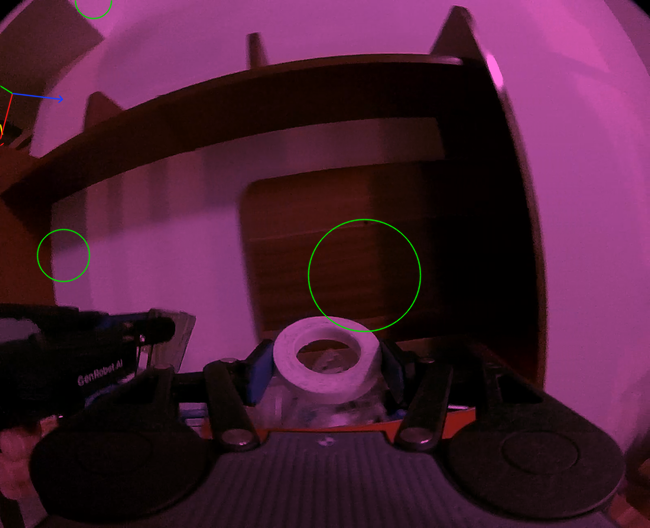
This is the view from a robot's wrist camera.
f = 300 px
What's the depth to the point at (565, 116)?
0.369 meters.

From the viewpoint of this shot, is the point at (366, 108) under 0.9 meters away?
Yes.

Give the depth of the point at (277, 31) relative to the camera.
0.398 meters.

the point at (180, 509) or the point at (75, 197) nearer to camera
The point at (180, 509).

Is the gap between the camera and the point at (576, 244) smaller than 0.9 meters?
Yes.

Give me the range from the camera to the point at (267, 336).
0.420 meters.

